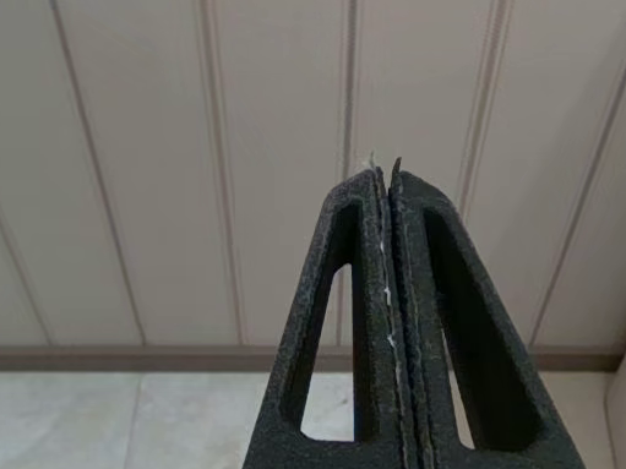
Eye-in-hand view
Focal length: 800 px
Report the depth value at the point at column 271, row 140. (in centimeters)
About 74.3 centimeters from the camera.

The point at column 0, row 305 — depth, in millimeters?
919 millimeters, roughly.

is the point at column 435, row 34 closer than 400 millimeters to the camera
nope

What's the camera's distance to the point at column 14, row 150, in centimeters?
Close to 75.0 centimeters.

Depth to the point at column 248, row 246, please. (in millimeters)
Approximately 850 millimeters.

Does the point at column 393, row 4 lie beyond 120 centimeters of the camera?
nope

